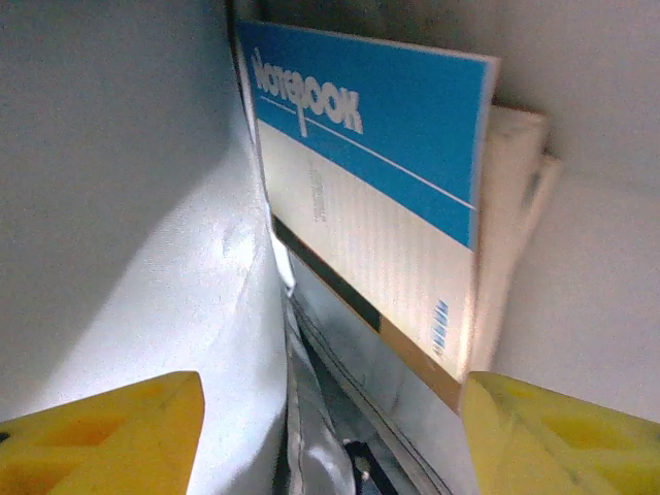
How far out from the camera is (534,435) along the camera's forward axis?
64mm

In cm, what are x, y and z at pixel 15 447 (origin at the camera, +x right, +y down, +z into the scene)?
(-4.7, 3.1, 6.1)

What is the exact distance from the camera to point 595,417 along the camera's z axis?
0.229 feet

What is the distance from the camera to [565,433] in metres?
0.071

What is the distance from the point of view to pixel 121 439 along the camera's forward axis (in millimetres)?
63

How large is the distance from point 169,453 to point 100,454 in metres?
0.021

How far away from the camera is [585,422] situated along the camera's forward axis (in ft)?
0.229

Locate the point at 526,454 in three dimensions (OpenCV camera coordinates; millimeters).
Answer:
(33, 34, 65)

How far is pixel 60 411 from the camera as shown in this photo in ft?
0.233

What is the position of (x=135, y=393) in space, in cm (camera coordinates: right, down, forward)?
(-3.8, 2.9, 7.9)

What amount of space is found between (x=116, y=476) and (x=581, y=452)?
0.069 m

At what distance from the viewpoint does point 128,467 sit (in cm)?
6.2

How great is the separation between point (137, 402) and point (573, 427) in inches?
3.11

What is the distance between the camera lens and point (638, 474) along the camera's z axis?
0.189 ft

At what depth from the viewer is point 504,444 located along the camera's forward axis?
0.073 m
